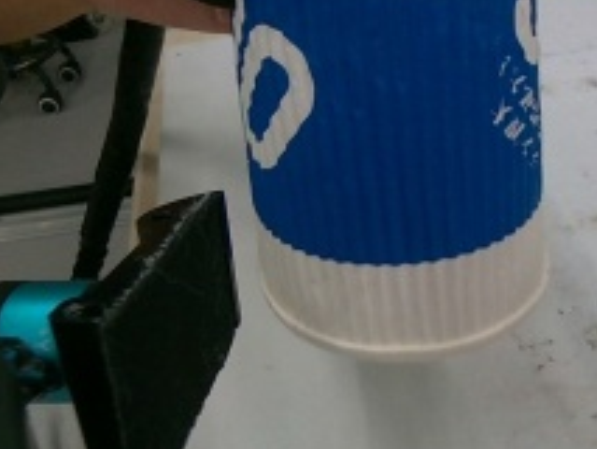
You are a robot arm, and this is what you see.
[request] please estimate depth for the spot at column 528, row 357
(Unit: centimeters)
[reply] 21.7 centimeters.
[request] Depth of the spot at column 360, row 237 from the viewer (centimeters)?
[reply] 11.5 centimeters.
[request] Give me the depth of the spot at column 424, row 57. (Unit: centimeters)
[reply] 10.1 centimeters.
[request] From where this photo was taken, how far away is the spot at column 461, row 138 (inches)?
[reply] 4.2 inches.
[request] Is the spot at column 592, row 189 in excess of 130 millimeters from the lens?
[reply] Yes.
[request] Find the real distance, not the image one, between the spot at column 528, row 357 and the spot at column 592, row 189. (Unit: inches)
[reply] 4.7 inches.
